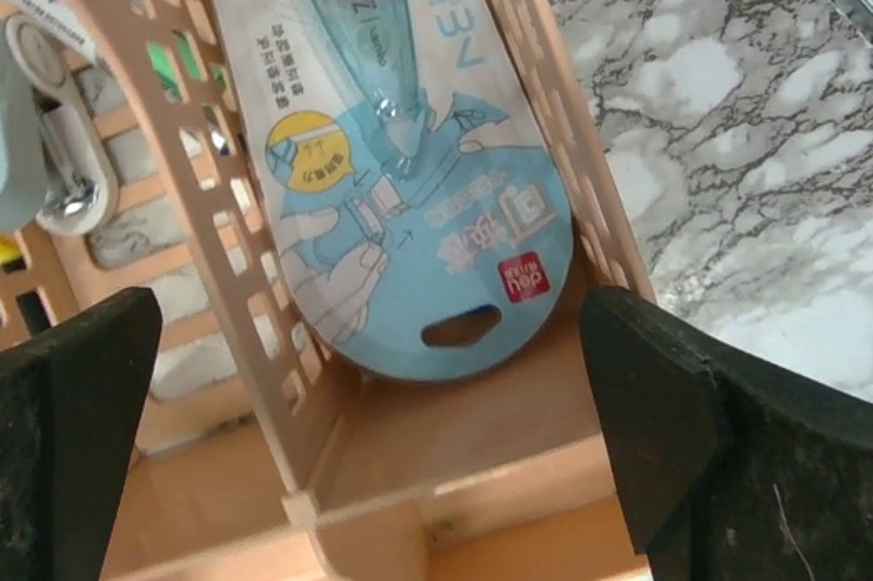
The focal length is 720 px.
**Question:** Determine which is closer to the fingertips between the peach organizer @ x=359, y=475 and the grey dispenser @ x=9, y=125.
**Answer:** The peach organizer.

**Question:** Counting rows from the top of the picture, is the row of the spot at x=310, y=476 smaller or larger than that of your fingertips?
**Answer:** Larger.

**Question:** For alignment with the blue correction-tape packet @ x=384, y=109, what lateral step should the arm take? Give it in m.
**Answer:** Right: 0.002 metres.

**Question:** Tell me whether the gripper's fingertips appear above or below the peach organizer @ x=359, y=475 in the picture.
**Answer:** Above.

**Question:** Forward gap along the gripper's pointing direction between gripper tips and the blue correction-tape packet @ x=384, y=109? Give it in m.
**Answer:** 0.064 metres.

